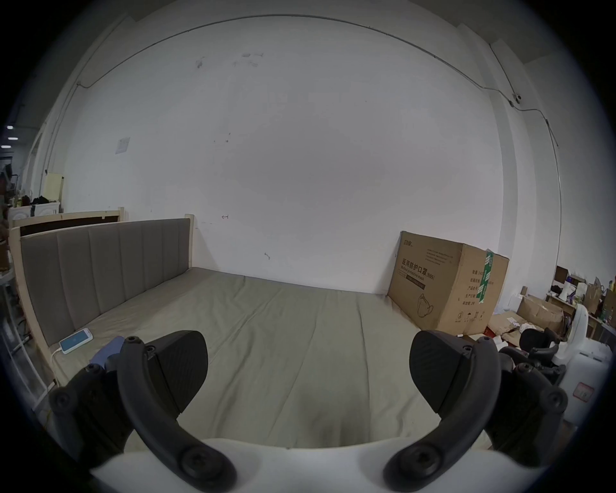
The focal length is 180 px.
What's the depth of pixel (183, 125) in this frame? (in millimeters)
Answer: About 1023 millimeters.
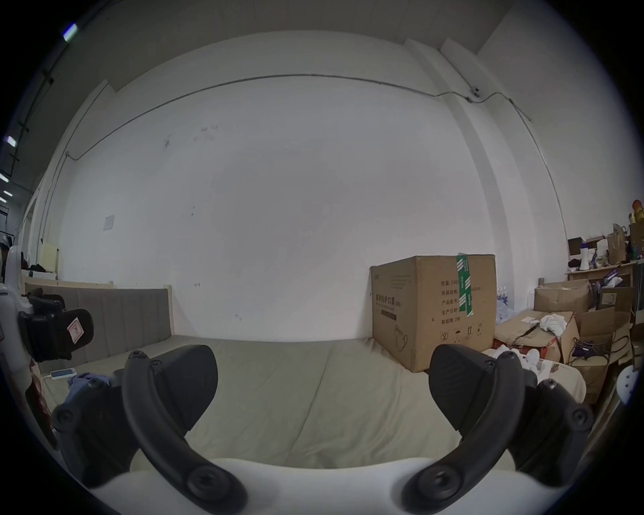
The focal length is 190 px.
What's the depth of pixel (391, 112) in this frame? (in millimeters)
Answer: About 1500 millimeters.
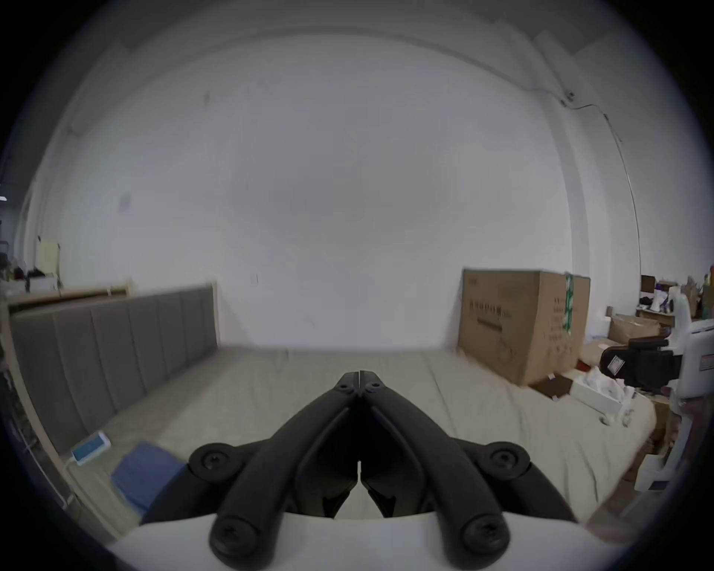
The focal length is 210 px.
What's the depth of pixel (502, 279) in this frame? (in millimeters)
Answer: About 867 millimeters.
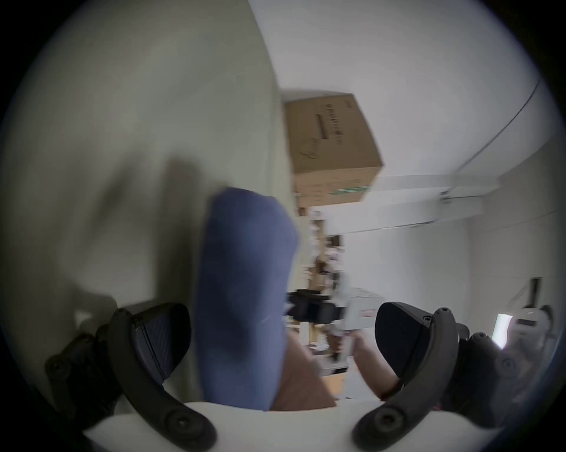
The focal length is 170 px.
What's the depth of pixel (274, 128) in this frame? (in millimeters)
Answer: About 411 millimeters.
